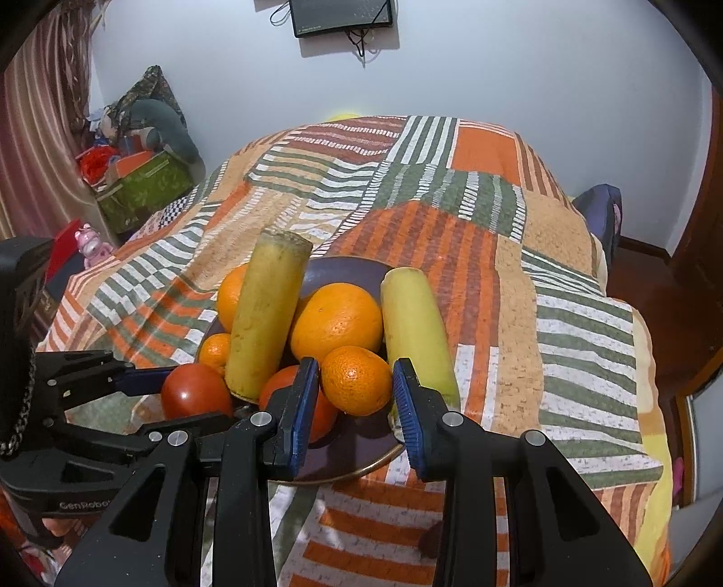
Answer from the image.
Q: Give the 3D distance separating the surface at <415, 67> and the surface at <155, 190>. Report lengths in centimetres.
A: 138.0 centimetres
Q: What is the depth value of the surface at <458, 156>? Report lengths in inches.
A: 15.4 inches
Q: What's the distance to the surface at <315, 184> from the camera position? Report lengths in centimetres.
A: 39.3 centimetres
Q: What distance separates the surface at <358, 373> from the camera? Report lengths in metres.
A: 0.112 metres
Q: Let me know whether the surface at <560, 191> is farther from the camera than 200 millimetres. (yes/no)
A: yes
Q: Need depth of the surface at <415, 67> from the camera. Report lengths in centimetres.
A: 81.9 centimetres
